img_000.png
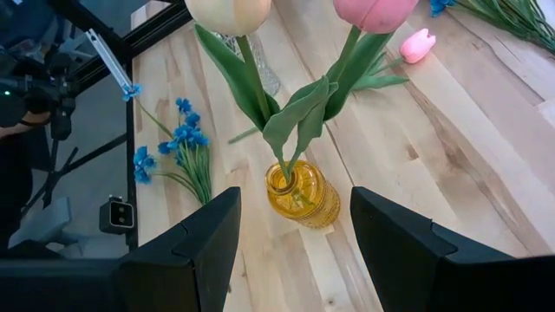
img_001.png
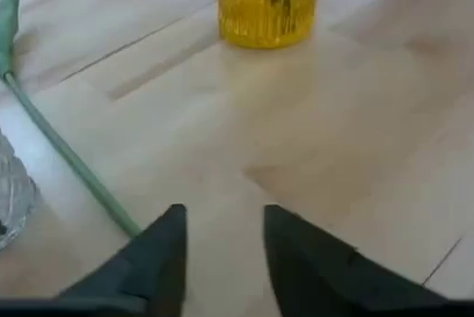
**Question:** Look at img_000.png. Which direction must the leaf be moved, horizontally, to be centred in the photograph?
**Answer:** left

